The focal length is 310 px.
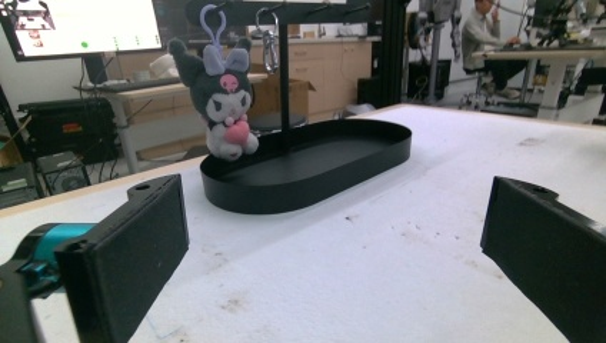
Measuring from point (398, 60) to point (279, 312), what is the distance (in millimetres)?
1737

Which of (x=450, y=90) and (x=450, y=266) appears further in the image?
(x=450, y=90)

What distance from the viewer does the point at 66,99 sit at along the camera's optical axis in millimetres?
2269

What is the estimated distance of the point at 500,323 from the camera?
0.551 ft

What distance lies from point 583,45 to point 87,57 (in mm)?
2514

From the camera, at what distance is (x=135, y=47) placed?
1.508m

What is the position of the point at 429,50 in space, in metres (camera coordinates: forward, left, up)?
(3.645, -1.492, 1.426)

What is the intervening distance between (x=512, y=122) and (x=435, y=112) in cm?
14.5

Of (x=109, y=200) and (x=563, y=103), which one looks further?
(x=563, y=103)

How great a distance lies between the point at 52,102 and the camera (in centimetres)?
220.5

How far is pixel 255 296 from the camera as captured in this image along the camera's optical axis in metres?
0.195

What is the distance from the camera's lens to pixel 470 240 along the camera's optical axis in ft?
0.780

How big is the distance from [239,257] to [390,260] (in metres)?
0.111

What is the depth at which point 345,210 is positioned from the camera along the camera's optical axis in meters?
0.289

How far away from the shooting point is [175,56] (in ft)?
1.009

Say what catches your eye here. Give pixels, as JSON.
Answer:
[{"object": "black oval tray", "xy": [343, 162]}]

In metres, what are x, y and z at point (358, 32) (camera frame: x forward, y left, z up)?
(3.309, -0.587, 1.491)
